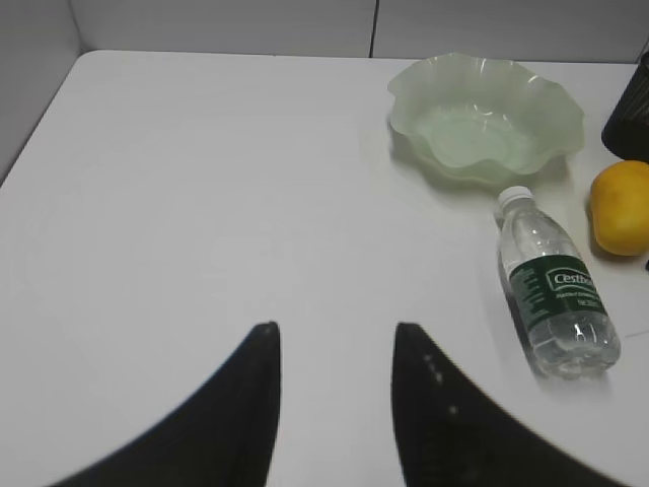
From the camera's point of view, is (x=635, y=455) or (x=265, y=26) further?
(x=265, y=26)

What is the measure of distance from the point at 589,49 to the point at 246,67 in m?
0.487

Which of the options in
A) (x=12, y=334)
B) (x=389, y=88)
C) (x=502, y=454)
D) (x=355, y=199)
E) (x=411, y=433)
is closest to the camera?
(x=502, y=454)

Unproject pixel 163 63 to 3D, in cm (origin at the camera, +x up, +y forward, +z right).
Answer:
(21.6, 67.1, -21.4)

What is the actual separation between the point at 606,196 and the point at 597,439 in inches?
8.97

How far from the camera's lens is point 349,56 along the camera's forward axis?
0.707 m

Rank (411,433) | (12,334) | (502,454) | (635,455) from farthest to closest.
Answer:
1. (12,334)
2. (635,455)
3. (411,433)
4. (502,454)

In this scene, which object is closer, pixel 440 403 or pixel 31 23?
pixel 440 403

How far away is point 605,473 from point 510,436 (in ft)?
1.131

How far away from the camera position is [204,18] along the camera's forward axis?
0.660m

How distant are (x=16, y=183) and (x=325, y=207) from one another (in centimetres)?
31.0

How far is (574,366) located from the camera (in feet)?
1.186

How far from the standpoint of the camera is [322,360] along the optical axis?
38.8cm

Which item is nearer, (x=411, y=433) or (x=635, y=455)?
(x=411, y=433)

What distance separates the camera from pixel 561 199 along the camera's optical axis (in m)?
0.527

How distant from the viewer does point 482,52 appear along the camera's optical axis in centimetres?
71.4

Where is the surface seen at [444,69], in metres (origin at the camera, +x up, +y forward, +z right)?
(0.190, 0.610, 0.147)

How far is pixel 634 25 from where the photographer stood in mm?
698

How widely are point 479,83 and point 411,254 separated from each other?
0.273m

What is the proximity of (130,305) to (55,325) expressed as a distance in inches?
2.22

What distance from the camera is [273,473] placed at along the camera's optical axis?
33.2cm

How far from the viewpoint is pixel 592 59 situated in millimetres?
732

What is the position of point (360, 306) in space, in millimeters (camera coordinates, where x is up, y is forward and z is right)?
(-69, 423, 31)
